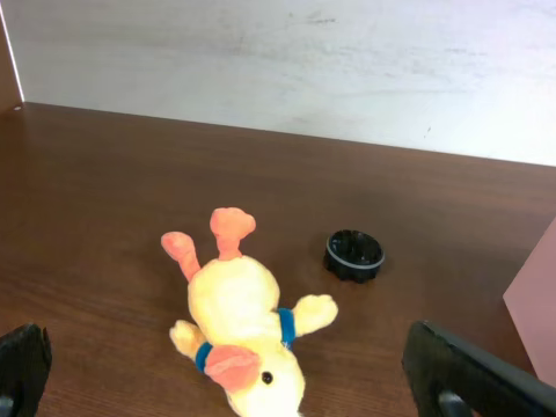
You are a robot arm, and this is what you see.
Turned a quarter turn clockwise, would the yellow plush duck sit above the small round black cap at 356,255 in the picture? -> Yes
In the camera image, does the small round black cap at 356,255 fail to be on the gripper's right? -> No
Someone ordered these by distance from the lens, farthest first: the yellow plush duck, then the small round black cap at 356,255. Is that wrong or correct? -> Wrong
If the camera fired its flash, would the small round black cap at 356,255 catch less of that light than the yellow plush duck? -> Yes
